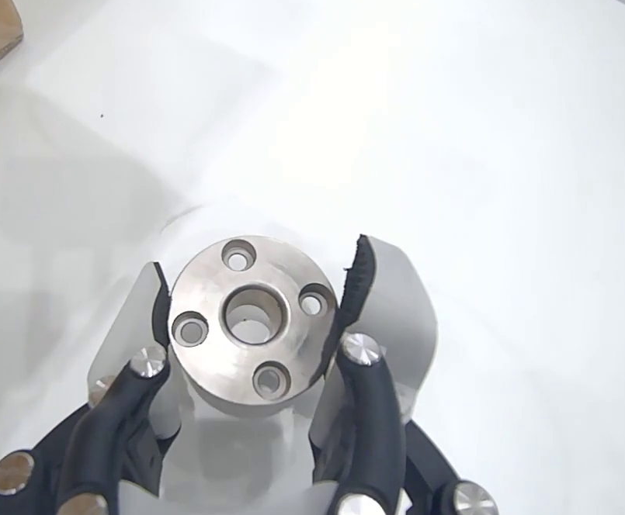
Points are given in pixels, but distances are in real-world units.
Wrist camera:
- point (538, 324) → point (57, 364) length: 21 centimetres
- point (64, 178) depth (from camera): 16 centimetres
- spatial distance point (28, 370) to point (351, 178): 17 centimetres
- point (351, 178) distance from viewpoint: 19 centimetres
